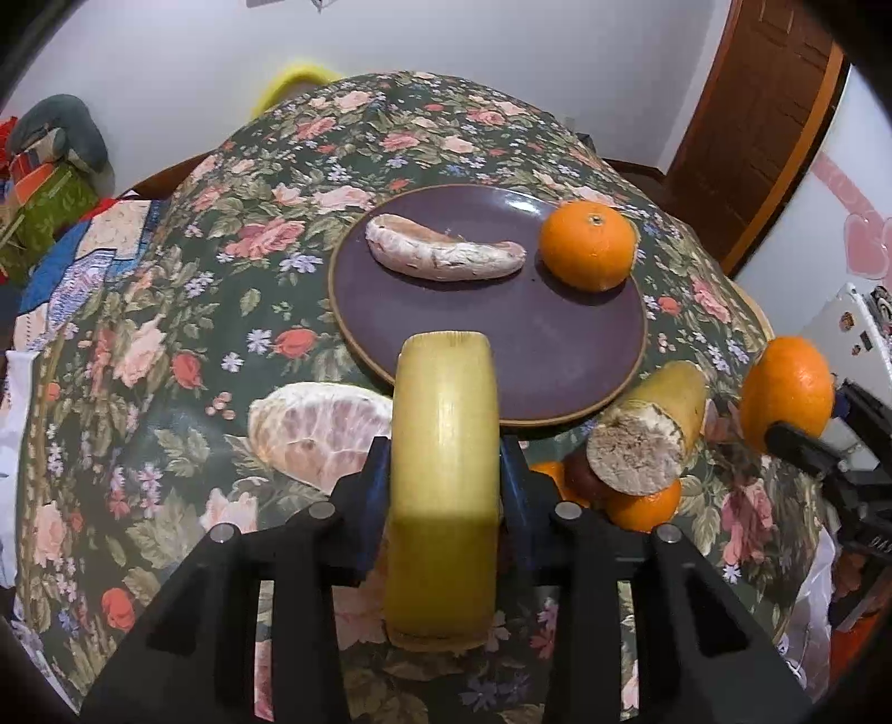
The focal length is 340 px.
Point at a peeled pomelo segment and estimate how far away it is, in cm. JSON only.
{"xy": [443, 257], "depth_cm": 18.3}
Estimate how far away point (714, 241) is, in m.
1.48
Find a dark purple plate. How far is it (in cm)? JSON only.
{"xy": [557, 345], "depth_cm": 18.7}
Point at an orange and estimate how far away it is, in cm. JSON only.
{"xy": [588, 244], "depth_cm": 17.9}
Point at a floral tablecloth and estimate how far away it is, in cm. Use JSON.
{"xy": [168, 333], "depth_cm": 14.7}
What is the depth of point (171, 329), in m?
0.15
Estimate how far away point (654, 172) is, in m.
1.76
